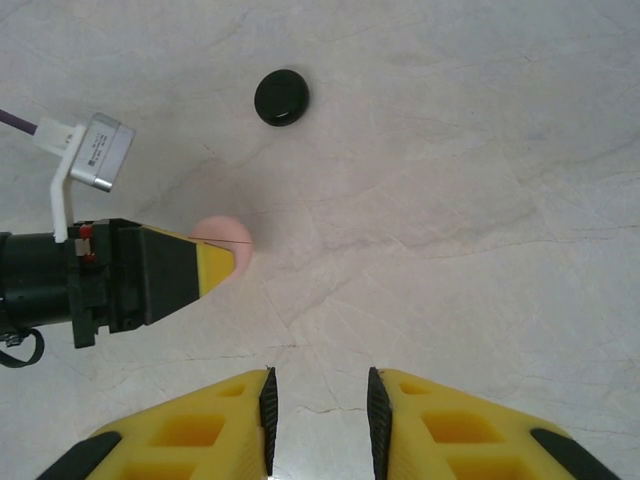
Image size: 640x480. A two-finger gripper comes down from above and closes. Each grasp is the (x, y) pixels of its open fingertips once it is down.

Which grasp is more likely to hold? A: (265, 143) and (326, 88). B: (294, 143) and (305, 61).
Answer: B

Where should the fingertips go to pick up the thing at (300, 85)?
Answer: [[255, 129], [316, 75]]

